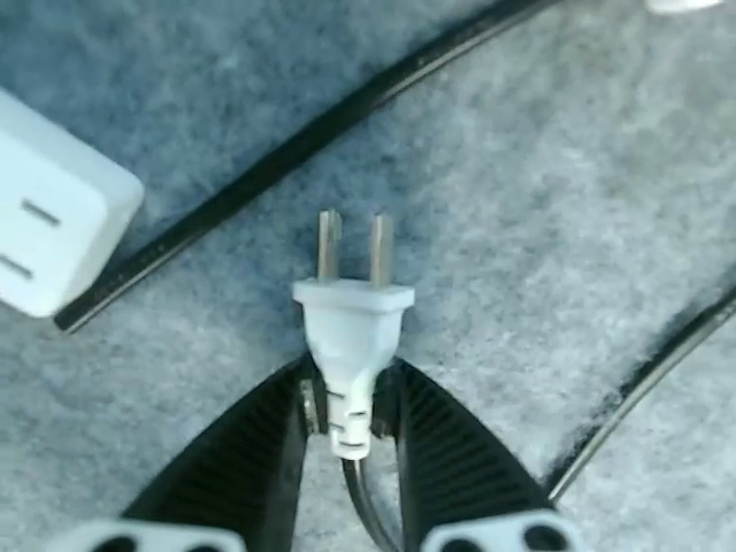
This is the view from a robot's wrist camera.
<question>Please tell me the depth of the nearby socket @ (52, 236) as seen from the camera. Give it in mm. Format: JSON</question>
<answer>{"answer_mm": 95}</answer>
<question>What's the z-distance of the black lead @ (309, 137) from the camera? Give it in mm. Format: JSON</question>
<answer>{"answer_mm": 108}</answer>
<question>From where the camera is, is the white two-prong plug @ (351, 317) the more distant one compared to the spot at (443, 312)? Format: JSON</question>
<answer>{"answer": false}</answer>
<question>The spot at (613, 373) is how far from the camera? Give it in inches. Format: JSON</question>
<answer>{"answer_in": 5.1}</answer>
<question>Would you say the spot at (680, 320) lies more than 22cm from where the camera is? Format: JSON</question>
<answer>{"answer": false}</answer>
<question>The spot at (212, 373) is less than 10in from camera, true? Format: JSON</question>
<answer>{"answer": true}</answer>
